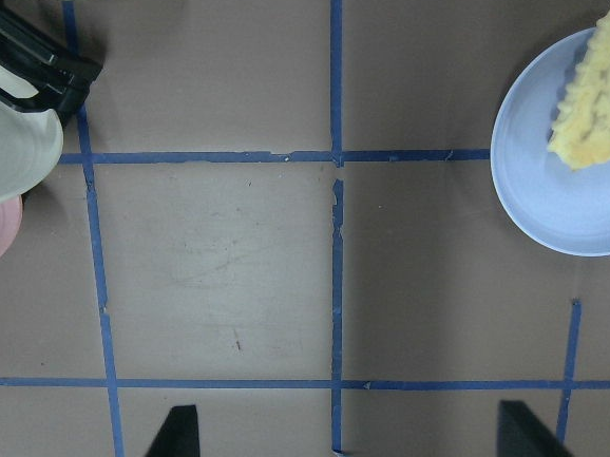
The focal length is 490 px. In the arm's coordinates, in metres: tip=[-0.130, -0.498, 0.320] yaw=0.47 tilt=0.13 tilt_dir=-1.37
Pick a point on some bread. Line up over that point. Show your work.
Bread: pixel (605, 83)
Going straight down, the gripper lands at: (329, 220)
Offset right in the image ≈ 0.237 m
Offset up in the image ≈ 0.124 m
Image right, in the arm's axes = (cos(yaw), sin(yaw)) = (cos(0.47), sin(0.47)) = (0.892, 0.453)
Image up, in the arm's axes = (-sin(yaw), cos(yaw)) = (-0.453, 0.892)
Move = offset right · image right + offset up · image up = 0.237 · (0.892, 0.453) + 0.124 · (-0.453, 0.892) = (0.155, 0.218) m
Target = tip + move = (-0.130, -0.498) + (0.155, 0.218) = (0.025, -0.280) m
Length of the move = √(0.155² + 0.218²) = 0.267 m
Lined up before the move (within 0.02 m)? 0.267 ≥ 0.02, so no
